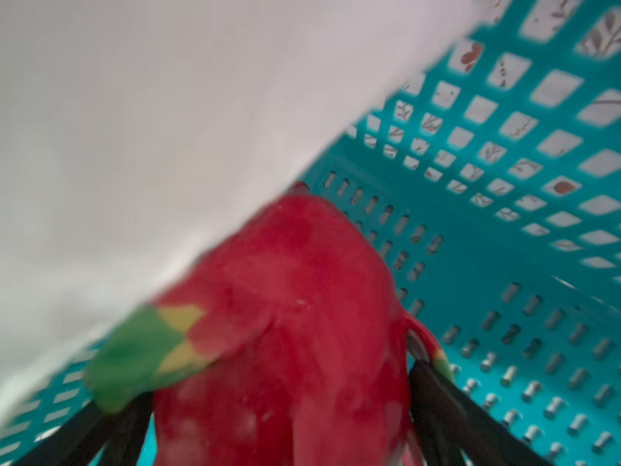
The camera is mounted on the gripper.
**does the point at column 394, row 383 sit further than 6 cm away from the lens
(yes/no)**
yes

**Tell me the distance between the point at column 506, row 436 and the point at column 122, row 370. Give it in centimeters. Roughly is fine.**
~10 cm

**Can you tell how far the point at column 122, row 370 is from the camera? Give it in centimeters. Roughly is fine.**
~7 cm

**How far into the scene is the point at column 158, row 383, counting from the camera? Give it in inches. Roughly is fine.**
~3 in

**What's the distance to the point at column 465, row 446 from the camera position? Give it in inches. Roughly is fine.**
~3 in

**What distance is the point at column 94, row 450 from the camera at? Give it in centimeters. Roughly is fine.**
~6 cm

